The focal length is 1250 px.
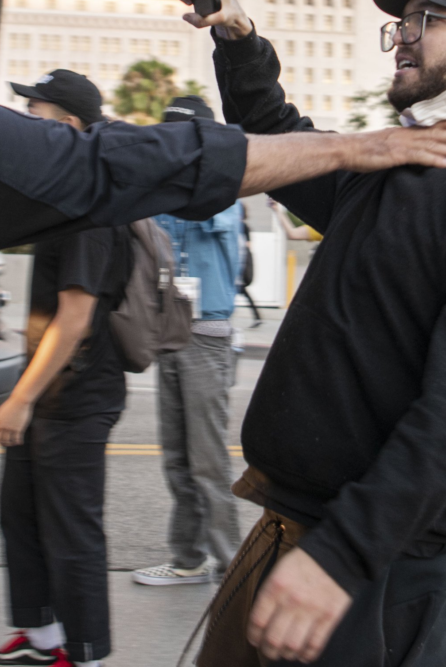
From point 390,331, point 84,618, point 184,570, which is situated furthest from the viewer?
point 184,570

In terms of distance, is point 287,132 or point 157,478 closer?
point 287,132

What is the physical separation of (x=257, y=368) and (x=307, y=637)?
38.7 feet

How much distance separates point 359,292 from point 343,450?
10.4 inches

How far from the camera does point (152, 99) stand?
178 ft

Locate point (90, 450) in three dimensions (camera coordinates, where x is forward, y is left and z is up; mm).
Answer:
(4072, 431, -380)

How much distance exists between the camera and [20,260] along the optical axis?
19.7m

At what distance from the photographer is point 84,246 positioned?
3.94 m

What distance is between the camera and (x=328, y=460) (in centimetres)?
210

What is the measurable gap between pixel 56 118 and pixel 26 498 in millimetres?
1254

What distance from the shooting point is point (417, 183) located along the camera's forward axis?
83.3 inches

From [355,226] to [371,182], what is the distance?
10cm

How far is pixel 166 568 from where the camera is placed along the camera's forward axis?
550 centimetres

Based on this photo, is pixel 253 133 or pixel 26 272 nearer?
pixel 253 133

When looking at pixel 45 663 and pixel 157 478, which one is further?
pixel 157 478

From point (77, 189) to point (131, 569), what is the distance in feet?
12.7

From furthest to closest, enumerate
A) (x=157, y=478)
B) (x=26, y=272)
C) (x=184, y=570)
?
1. (x=26, y=272)
2. (x=157, y=478)
3. (x=184, y=570)

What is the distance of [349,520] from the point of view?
74.4 inches

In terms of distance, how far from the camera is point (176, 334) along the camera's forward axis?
4559 mm

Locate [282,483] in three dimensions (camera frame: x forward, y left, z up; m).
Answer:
(2.18, -0.10, -0.26)

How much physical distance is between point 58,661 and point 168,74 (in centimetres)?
5330

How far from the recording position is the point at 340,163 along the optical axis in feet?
6.96

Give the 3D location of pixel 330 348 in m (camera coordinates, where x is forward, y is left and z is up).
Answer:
(2.13, -0.18, -0.02)
